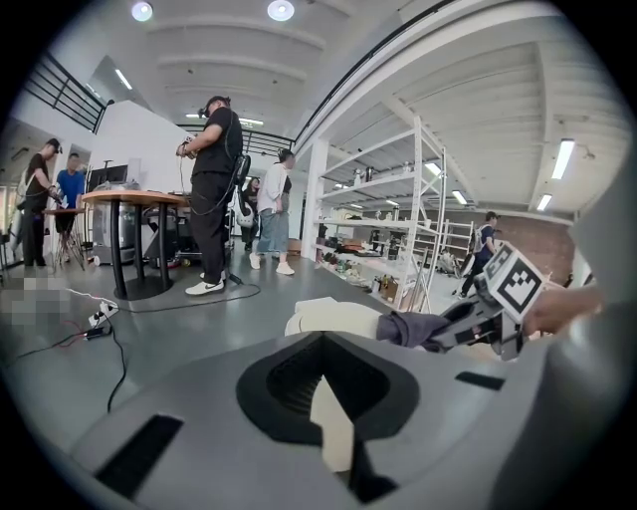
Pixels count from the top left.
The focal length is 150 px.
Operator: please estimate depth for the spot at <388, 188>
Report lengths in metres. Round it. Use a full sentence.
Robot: The spot at <388, 188> has a depth from the camera of 1.50 metres.
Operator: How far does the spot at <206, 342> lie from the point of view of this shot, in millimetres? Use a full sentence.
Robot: The spot at <206, 342> is at a depth of 594 millimetres.
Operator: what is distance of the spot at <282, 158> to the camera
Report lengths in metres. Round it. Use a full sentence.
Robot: The spot at <282, 158> appears at a camera distance of 1.62 metres.
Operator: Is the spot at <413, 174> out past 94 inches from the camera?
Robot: no
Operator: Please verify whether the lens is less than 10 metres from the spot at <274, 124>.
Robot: yes
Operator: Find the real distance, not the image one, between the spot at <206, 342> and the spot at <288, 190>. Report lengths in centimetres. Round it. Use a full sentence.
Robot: In the real scene, the spot at <206, 342> and the spot at <288, 190> are separated by 163 centimetres, point to point.
